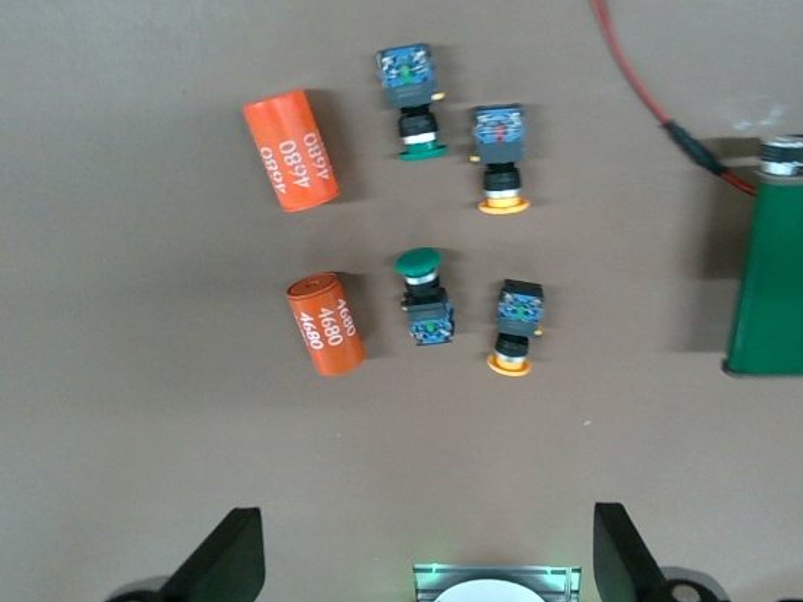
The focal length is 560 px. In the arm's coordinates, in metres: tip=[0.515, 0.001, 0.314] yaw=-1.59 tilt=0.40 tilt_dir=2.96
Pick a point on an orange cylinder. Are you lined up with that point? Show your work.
Orange cylinder: at (281, 122)
Spot straight below the gripper: (478, 194)
Error right in the image ≈ -0.137 m
Error up in the image ≈ 0.066 m
Image right, in the arm's axes = (cos(yaw), sin(yaw)) = (cos(-1.59), sin(-1.59)) = (-0.019, -1.000)
Image up, in the arm's axes = (-sin(yaw), cos(yaw)) = (1.000, -0.019)
Move = error right * image right + error up * image up = -0.137 * (-0.019, -1.000) + 0.066 * (1.000, -0.019) = (0.069, 0.136) m
Target = tip + move = (0.515, 0.001) + (0.069, 0.136) = (0.584, 0.137) m
Length of the move = sqrt(0.069^2 + 0.136^2) = 0.153 m
Lined up (within 0.02 m)? 0.153 >= 0.02, so no
